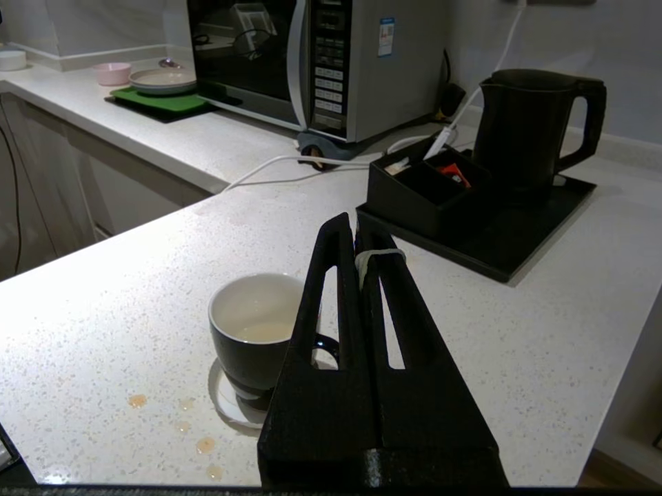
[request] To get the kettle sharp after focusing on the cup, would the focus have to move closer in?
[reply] no
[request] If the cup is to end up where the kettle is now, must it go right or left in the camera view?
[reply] right
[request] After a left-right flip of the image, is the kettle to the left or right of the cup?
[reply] left
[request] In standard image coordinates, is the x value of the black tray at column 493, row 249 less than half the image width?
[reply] no
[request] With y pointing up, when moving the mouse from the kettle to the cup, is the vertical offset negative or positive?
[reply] negative
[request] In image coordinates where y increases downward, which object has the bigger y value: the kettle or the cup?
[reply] the cup
